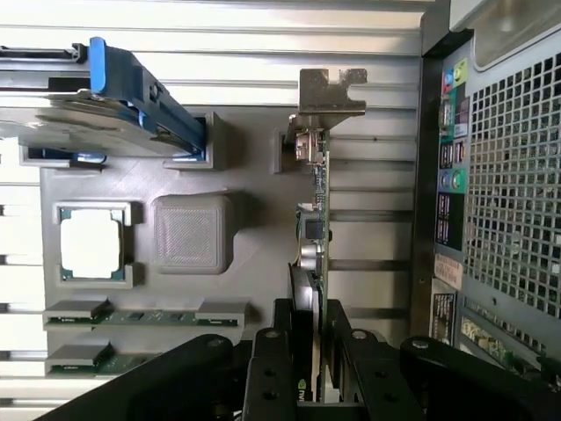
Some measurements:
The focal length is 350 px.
distance from the tray near (192,233) to pixel (360,136): 0.19 meters
the tray near (192,233) observed depth: 0.12 meters
the square processor chip near (91,243) range from camera: 0.25 meters
